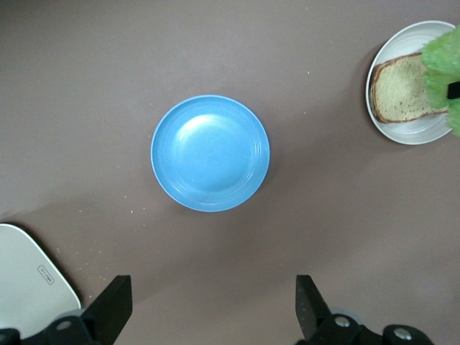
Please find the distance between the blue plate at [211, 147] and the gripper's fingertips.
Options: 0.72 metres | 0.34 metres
0.34 metres

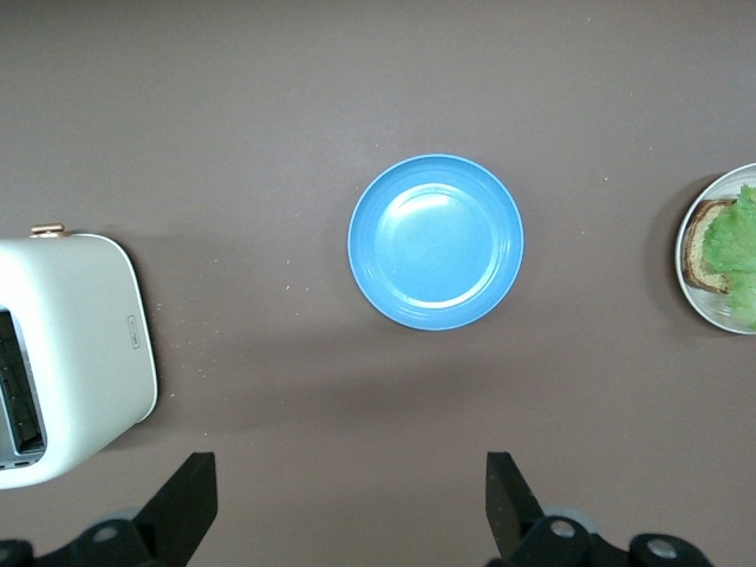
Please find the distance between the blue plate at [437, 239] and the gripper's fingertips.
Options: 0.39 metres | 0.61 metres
0.39 metres

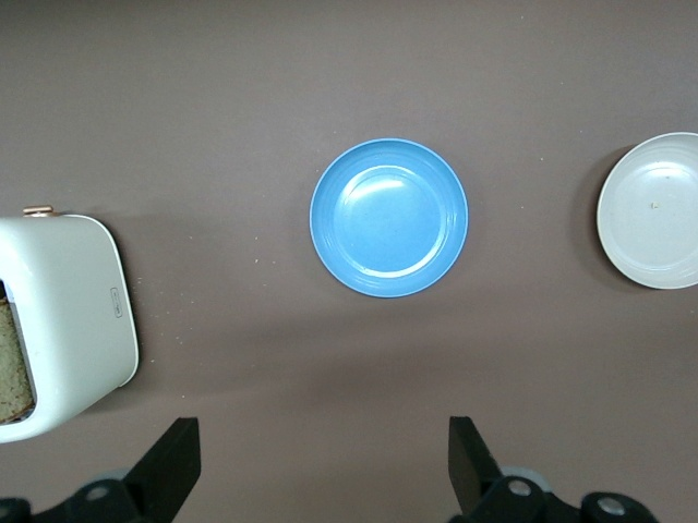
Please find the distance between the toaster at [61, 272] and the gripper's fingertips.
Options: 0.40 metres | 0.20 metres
0.40 metres

